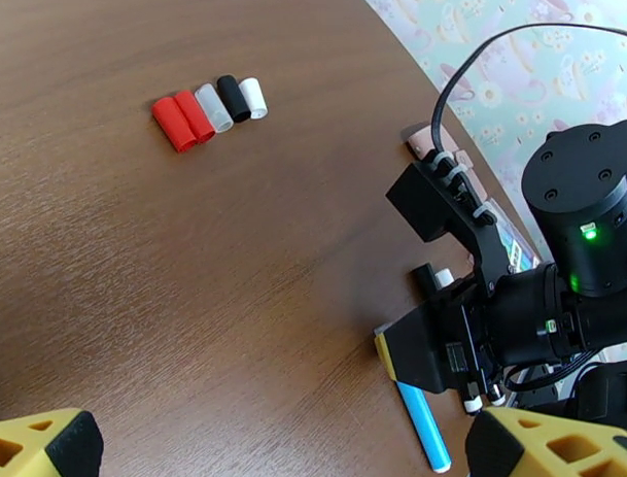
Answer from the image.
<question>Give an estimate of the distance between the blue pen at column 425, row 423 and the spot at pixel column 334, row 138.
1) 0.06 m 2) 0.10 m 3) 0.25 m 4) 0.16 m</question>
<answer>3</answer>
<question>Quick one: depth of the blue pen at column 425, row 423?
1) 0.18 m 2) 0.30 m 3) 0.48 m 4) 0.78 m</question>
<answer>2</answer>
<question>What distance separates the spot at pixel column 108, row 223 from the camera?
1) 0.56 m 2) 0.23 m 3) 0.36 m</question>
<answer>2</answer>
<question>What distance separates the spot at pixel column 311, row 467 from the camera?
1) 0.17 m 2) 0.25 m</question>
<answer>2</answer>
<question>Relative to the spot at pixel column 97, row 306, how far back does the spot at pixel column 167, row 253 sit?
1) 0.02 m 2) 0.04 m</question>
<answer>2</answer>
